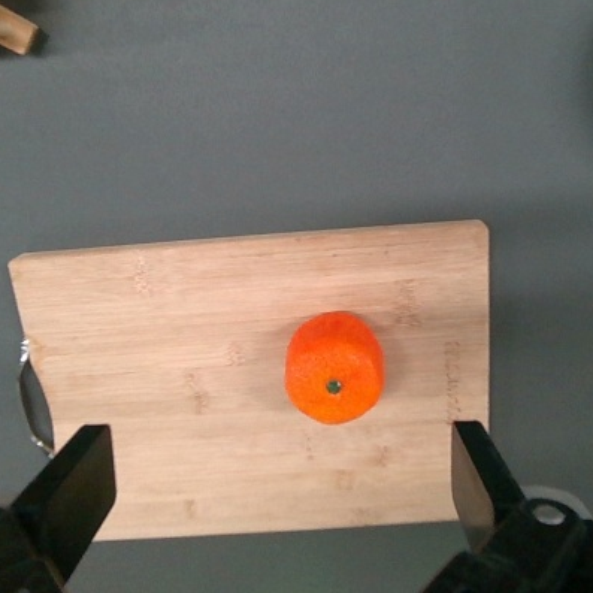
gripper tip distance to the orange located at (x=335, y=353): 19.5 centimetres.
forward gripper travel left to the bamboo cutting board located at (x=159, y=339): 24.8 centimetres.
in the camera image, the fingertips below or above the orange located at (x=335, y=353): Below.
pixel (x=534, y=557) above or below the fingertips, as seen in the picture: Below.
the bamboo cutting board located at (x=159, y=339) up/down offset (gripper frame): Down by 3.0 centimetres.
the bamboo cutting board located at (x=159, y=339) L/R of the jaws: Left.
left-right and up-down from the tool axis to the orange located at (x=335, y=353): Right by 1.9 centimetres and down by 2.4 centimetres.
